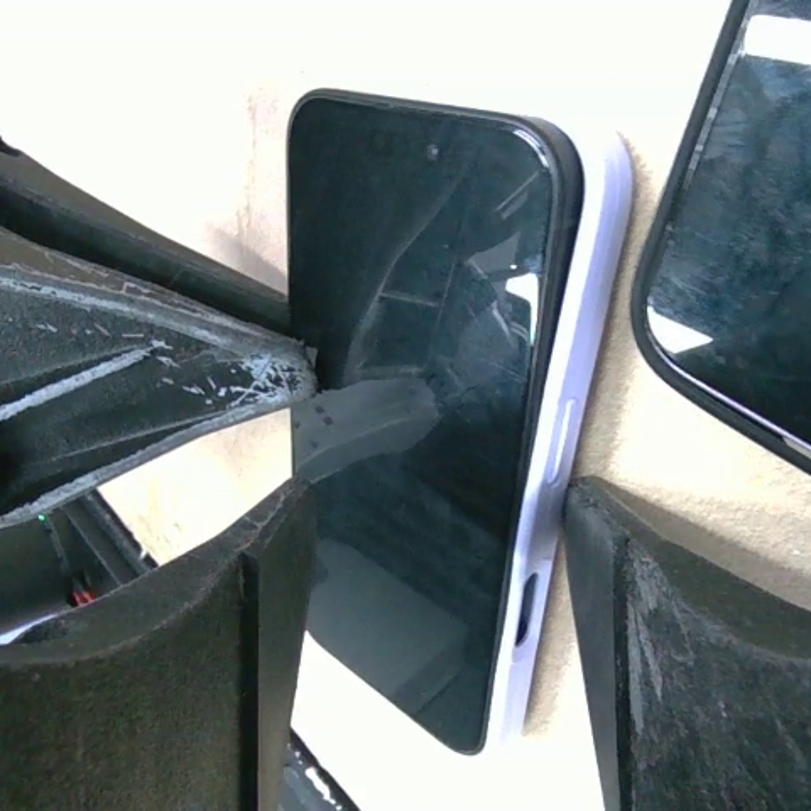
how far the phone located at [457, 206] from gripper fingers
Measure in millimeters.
My estimate: 56 mm.
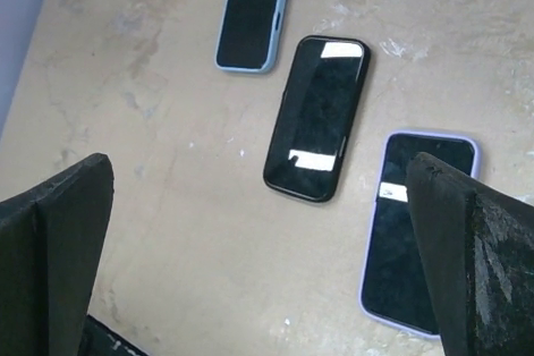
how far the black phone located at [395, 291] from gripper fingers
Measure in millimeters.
My estimate: 277 mm.
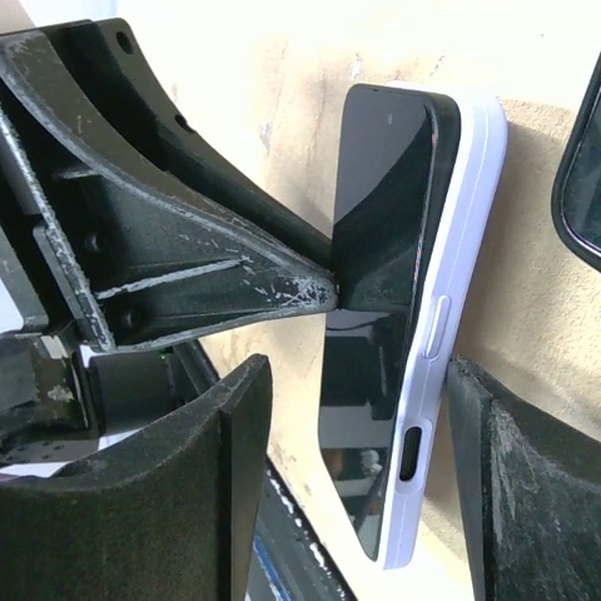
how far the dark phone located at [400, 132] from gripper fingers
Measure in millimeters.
My estimate: 63 mm.
